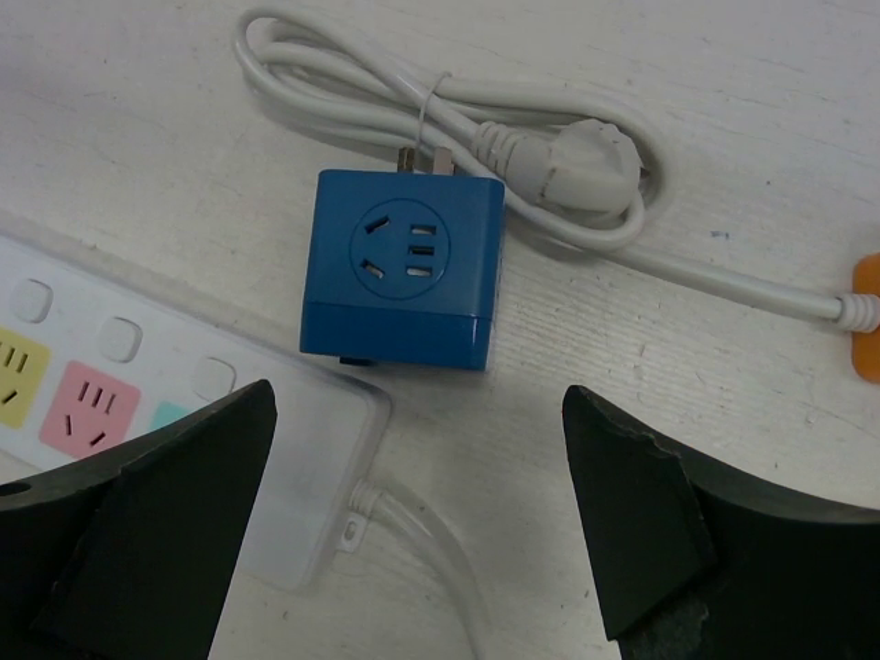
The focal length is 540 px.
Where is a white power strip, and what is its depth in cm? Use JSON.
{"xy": [102, 365], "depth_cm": 20.4}
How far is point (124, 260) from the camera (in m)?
0.240
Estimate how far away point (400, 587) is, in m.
0.214
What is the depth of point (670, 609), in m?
0.082
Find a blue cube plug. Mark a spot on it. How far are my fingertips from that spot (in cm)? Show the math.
Where the fingertips would meet: pixel (417, 398), depth ≈ 14.9 cm
Blue cube plug: pixel (404, 255), depth ≈ 16.3 cm
Ahead = object depth - fingertip depth = 16.3 - 14.9 = 1.4 cm
Right of the fingertips ≈ -0.4 cm
Down from the fingertips ≈ -4.2 cm
Distance = √(ahead² + right² + down²) = √(1.4² + (-0.4)² + (-4.2)²) = 4.4 cm
